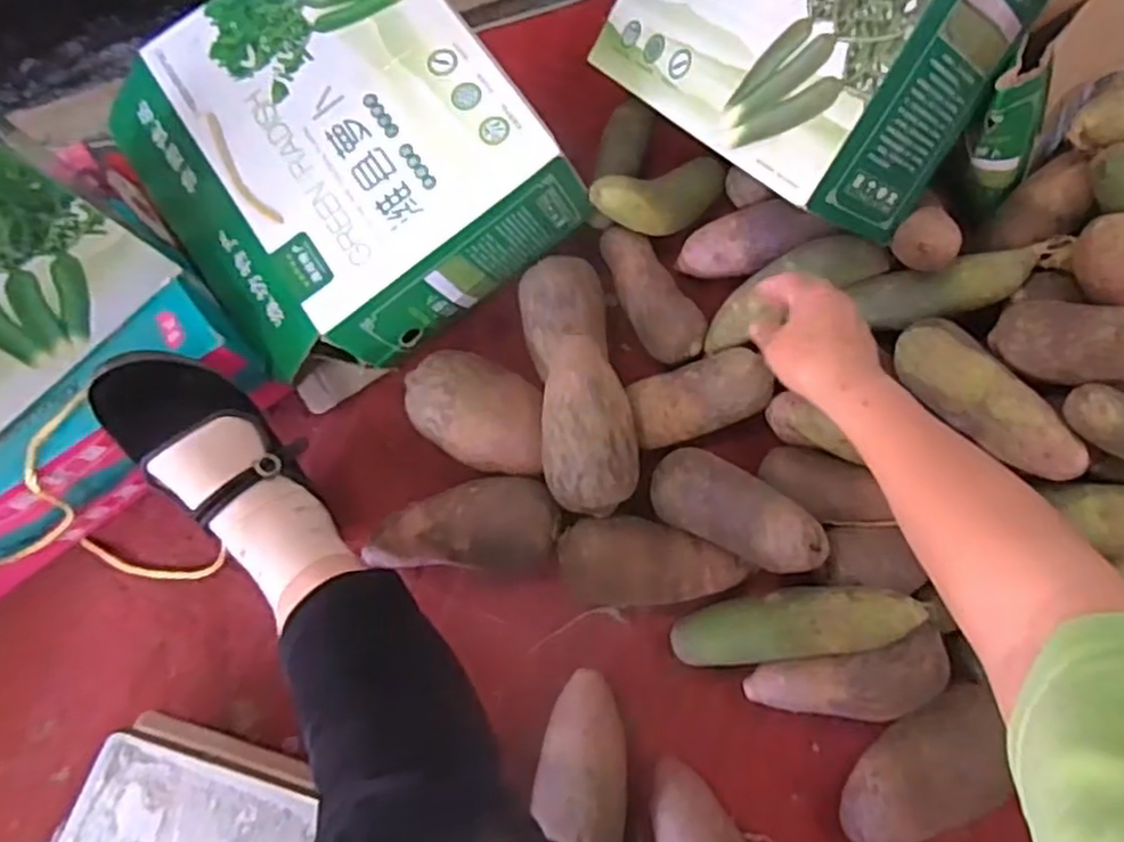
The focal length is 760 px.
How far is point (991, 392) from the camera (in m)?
0.603
